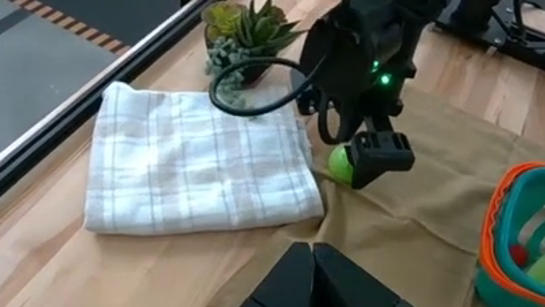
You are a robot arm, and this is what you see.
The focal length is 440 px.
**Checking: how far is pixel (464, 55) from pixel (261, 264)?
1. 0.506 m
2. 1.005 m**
1.

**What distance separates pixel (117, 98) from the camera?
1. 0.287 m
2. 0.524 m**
2.

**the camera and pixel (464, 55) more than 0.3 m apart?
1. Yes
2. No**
1.

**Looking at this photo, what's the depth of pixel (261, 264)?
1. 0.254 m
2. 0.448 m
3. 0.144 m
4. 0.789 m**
2.

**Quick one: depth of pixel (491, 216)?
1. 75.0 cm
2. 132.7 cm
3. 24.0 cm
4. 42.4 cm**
4.

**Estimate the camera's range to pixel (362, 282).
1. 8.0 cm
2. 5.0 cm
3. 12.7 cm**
1.

